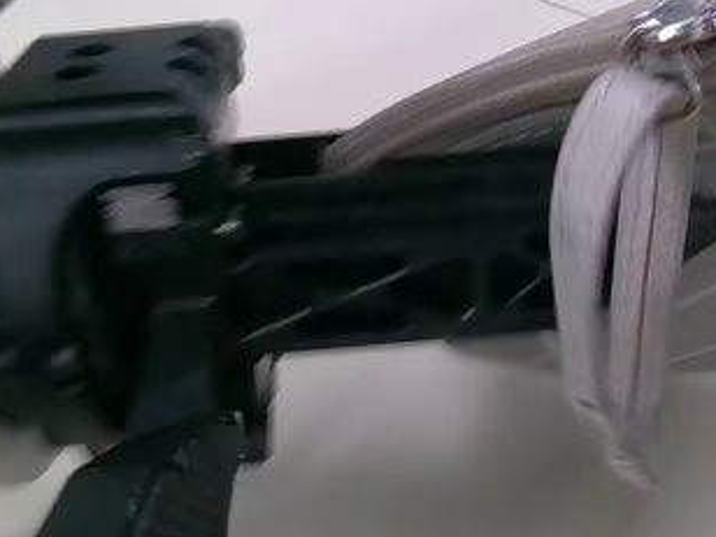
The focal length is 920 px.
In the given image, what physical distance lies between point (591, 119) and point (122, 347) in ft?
0.23

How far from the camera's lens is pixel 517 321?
134 mm

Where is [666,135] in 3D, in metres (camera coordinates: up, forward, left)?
(0.015, 0.108, -0.036)

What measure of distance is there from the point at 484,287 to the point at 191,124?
0.149ft

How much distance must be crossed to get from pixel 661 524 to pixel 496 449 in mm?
39

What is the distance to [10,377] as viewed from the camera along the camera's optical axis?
0.397ft

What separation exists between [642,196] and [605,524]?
9.3 centimetres

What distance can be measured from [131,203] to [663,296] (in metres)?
0.07

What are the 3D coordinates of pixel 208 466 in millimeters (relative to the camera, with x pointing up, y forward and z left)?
(-19, 88, 14)

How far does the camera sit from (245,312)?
0.437 feet

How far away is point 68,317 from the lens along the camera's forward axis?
0.12 meters

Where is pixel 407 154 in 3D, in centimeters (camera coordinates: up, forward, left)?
(1.7, 13.9, -0.8)

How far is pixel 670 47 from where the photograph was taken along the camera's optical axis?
0.11 meters

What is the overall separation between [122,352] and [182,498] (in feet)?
0.18

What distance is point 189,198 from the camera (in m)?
0.12

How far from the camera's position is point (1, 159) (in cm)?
12.1

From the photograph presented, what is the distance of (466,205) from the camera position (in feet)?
0.42

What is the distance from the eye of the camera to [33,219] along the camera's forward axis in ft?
0.39
